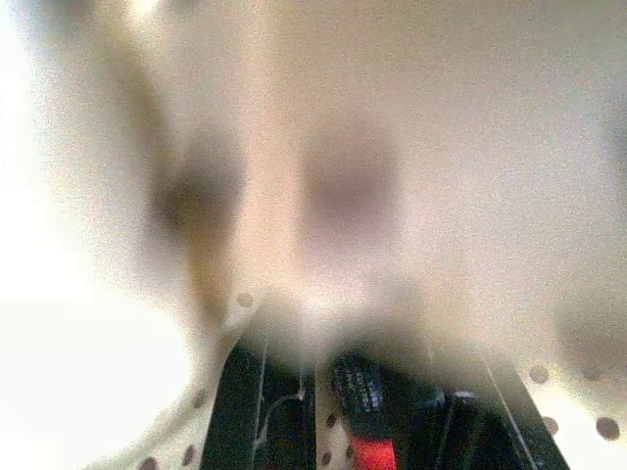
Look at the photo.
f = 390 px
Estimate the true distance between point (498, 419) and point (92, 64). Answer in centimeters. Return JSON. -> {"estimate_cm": 9.3}
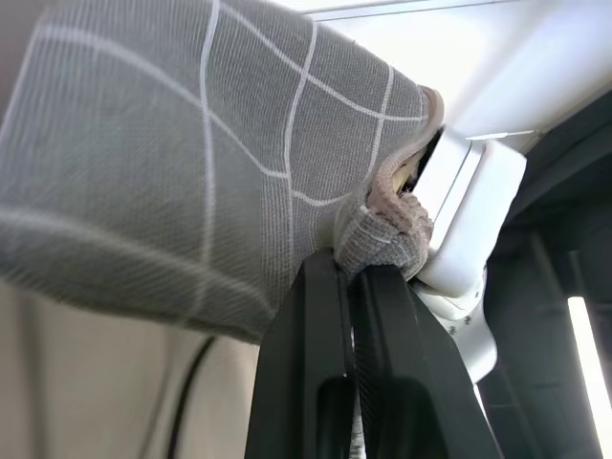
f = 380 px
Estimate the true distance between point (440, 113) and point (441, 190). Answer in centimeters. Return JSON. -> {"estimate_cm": 3.7}
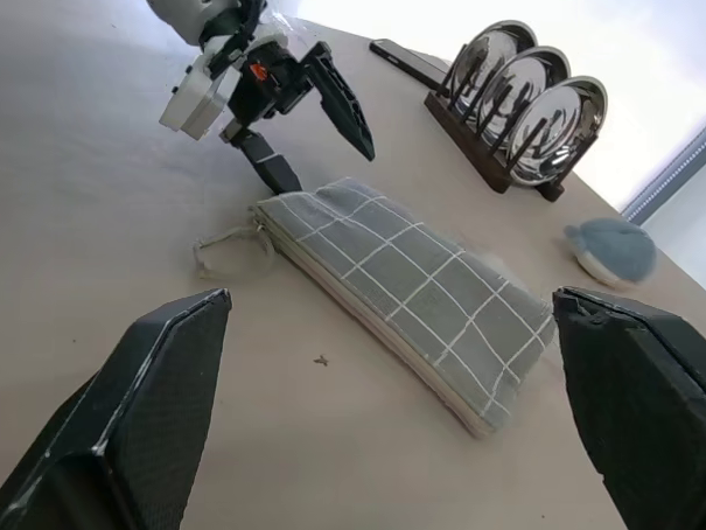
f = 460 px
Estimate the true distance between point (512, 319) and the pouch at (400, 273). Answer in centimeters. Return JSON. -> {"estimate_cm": 9.1}
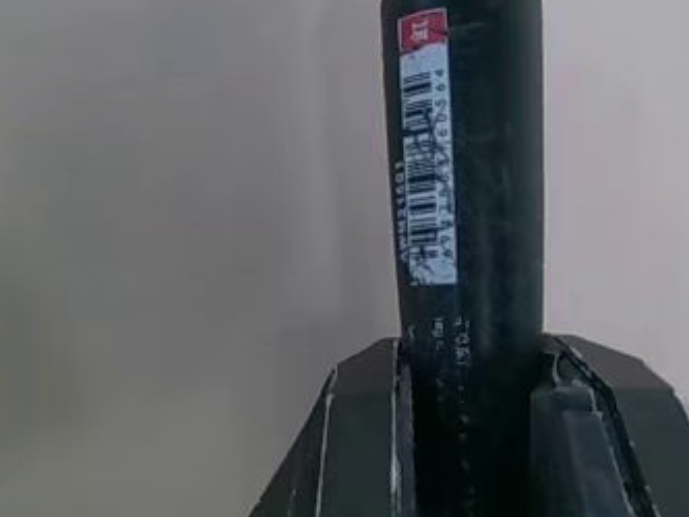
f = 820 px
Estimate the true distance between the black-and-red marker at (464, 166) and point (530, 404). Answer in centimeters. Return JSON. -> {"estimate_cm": 2.5}
